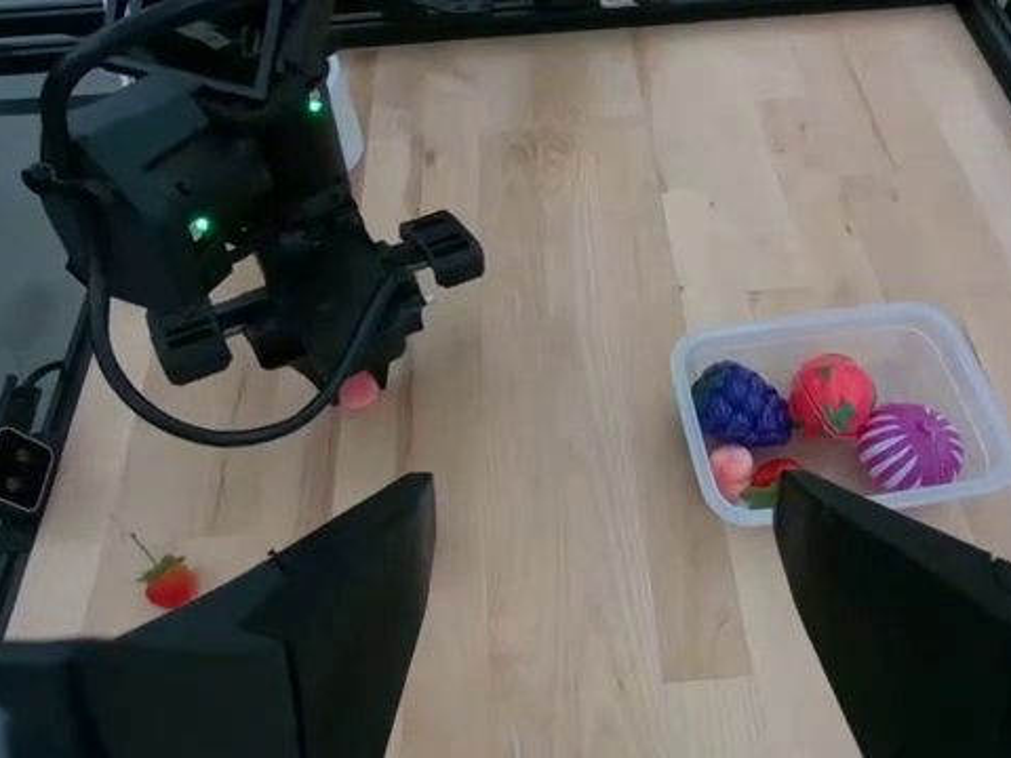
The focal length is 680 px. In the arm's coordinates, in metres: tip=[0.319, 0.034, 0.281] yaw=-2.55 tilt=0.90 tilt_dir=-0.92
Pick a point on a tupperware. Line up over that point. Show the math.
Tupperware: at (849, 428)
Where the gripper would land: (597, 698)
Offset right in the picture ≈ 0.147 m
Offset up in the picture ≈ 0.133 m
Picture right, in the arm's axes = (cos(yaw), sin(yaw)) = (cos(-2.55), sin(-2.55)) = (-0.830, -0.558)
Picture up, in the arm's axes = (-sin(yaw), cos(yaw)) = (0.558, -0.830)
Move = offset right * picture right + offset up * picture up = 0.147 * (-0.830, -0.558) + 0.133 * (0.558, -0.830) = (-0.048, -0.192) m
New position = tip + move = (0.319, 0.034) + (-0.048, -0.192) = (0.271, -0.158) m
Distance to move = sqrt((-0.048)^2 + (-0.192)^2) = 0.198 m
Lined up before the move (within 0.02 m)? 0.198 >= 0.02, so no
